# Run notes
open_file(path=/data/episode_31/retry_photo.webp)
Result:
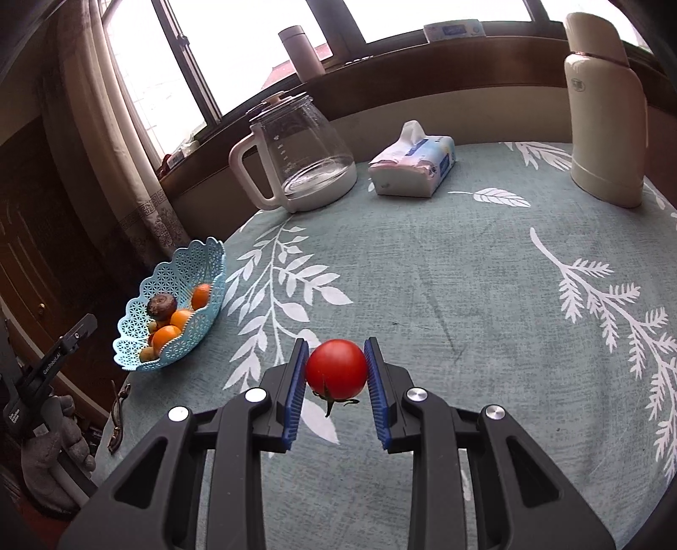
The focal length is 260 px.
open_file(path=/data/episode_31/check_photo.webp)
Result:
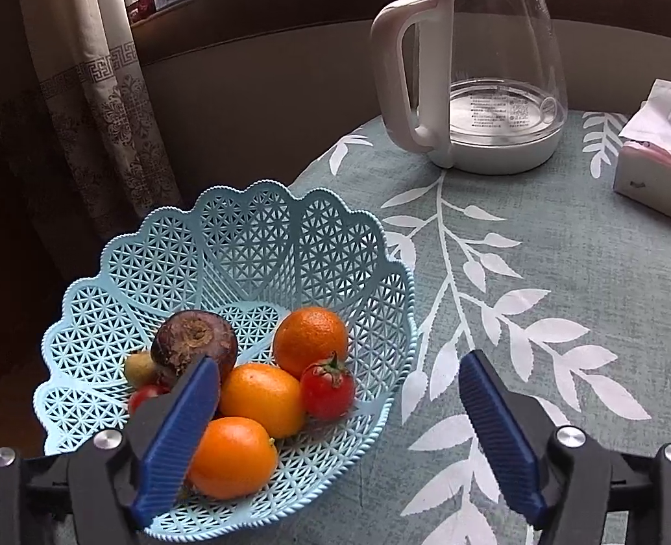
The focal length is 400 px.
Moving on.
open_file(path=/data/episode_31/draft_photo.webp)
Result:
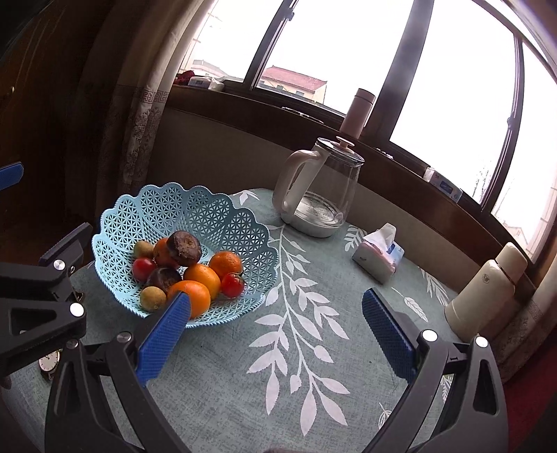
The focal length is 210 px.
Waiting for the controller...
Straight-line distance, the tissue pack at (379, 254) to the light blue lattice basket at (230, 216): 29.3 cm.
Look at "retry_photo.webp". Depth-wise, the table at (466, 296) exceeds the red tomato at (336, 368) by 8.6 cm.
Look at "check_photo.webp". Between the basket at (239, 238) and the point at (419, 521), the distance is 20.5 cm.
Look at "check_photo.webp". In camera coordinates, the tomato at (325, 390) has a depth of 17.1 cm.
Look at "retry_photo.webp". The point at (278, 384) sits 8.8 cm from the camera.
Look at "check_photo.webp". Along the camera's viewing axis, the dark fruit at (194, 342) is 17.5 cm out.
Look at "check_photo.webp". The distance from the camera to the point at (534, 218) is 27.2 cm.
